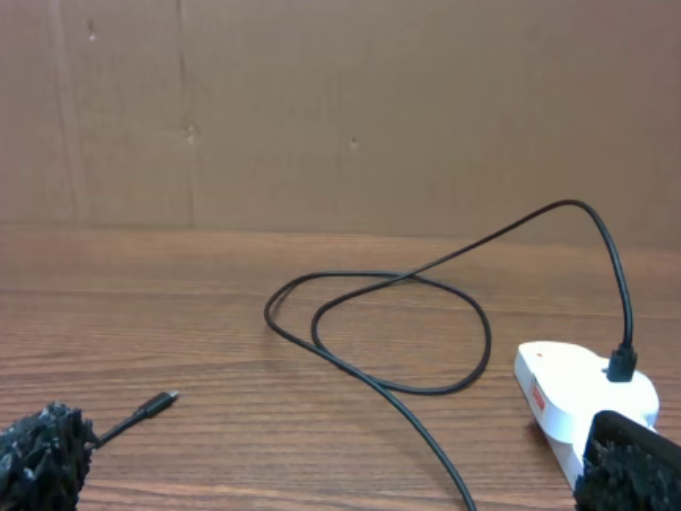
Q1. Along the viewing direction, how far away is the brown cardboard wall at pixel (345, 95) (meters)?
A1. 0.563 m

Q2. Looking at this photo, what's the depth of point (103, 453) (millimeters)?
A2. 321 mm

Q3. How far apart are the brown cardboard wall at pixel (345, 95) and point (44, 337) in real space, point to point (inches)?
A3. 14.9 in

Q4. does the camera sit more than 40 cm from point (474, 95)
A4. yep

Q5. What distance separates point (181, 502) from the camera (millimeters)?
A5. 291 mm

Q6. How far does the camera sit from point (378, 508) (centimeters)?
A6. 29.1 cm

